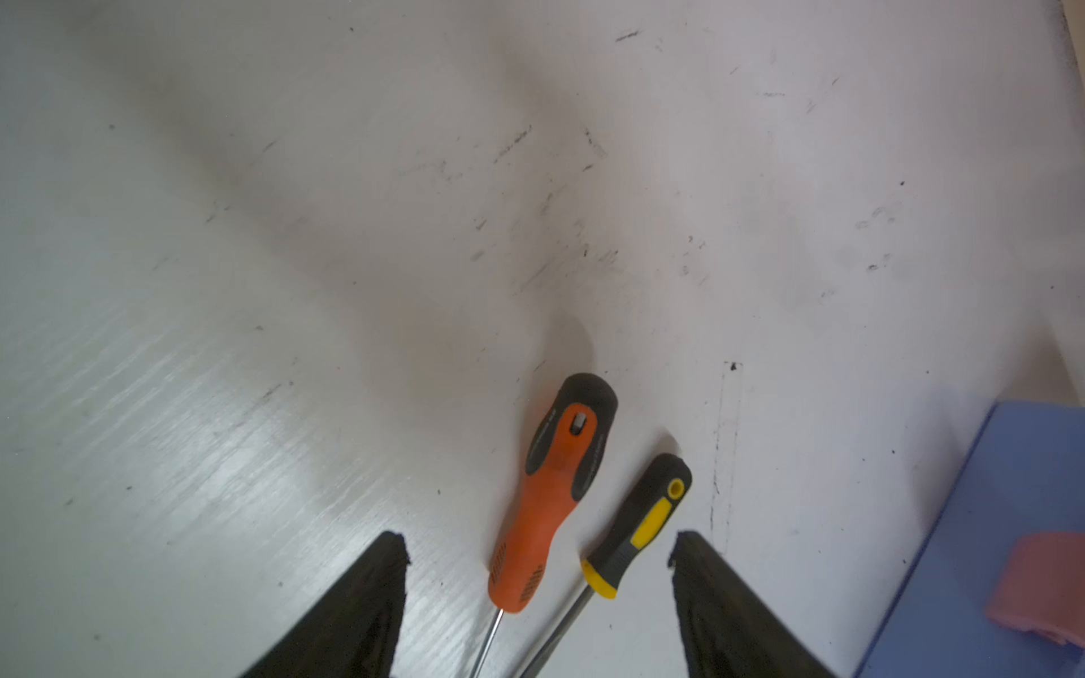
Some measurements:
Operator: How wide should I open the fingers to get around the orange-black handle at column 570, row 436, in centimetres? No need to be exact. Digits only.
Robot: 2
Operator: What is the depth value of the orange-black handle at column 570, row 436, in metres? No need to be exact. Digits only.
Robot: 0.14
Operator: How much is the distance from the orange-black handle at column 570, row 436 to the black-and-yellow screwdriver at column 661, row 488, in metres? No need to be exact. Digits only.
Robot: 0.05
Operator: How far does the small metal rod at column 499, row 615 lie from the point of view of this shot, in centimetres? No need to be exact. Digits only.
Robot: 15
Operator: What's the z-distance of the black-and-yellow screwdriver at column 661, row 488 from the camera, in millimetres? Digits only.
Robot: 158
